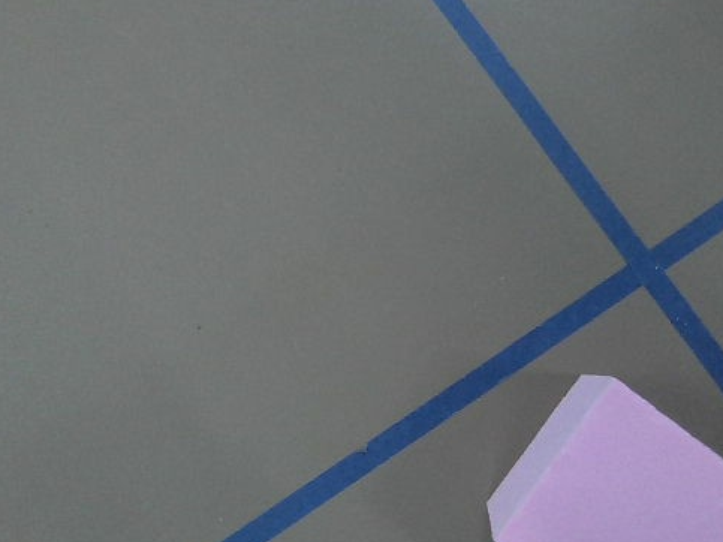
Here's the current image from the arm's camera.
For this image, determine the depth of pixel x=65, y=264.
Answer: 11.9 inches
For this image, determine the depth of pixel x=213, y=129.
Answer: 11.9 inches
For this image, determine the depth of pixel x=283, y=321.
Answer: 11.4 inches
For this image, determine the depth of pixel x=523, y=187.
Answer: 11.1 inches
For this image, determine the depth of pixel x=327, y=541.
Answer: 10.9 inches
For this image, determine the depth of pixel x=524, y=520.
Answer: 8.4 inches
